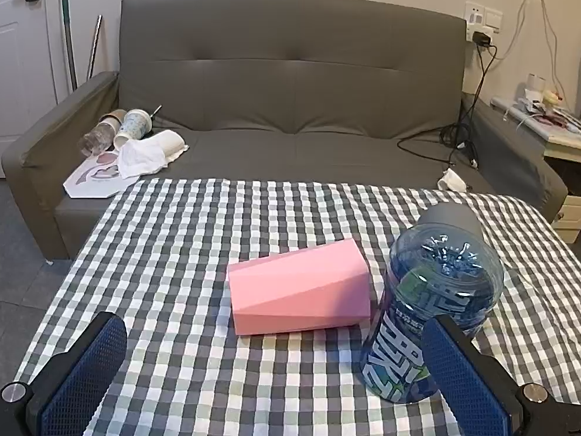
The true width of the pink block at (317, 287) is 5.7 centimetres.
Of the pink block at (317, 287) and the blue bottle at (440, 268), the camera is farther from the pink block.
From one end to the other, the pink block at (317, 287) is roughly 9.5 centimetres.
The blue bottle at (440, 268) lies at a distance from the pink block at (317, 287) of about 8.8 centimetres.
